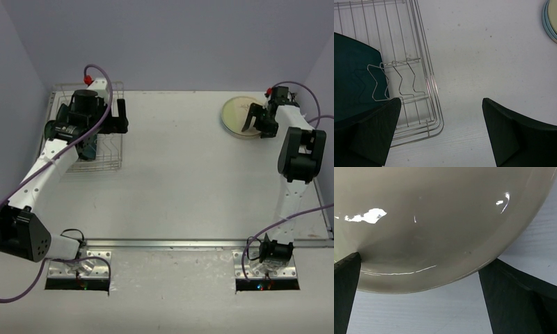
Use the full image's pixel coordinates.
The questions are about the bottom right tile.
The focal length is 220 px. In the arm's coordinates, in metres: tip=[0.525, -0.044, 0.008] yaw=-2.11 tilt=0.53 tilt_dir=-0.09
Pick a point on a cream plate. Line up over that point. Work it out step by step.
Cream plate: pixel (418, 173)
Where the gripper would land: (418, 257)
Offset right in the image ≈ 0.000 m
Offset up in the image ≈ 0.057 m
Image right, in the arm's axes = (cos(yaw), sin(yaw)) = (cos(-2.11), sin(-2.11)) = (-0.513, -0.858)
Image up, in the arm's axes = (-sin(yaw), cos(yaw)) = (0.858, -0.513)
Move = offset right · image right + offset up · image up = 0.000 · (-0.513, -0.858) + 0.057 · (0.858, -0.513) = (0.049, -0.029) m
Target = tip + move = (0.525, -0.044) + (0.049, -0.029) = (0.574, -0.073) m
Distance to move = √(0.049² + (-0.029)²) = 0.057 m
Lined up to begin with (within 0.02 m)? 0.057 ≥ 0.02, so no
